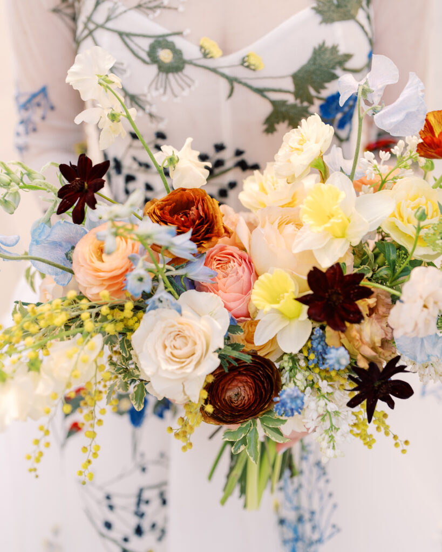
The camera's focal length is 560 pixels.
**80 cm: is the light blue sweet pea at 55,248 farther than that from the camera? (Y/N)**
N

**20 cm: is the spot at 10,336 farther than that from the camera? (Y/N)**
Y

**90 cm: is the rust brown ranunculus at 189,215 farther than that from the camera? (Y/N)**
N

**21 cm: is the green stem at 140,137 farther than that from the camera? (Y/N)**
Y

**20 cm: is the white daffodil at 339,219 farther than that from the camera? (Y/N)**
Y

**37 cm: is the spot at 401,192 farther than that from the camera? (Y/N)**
Y

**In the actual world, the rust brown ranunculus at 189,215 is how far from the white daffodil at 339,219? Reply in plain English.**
My estimate is 12.2 cm.

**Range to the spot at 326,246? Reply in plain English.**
It's roughly 44.8 cm from the lens.

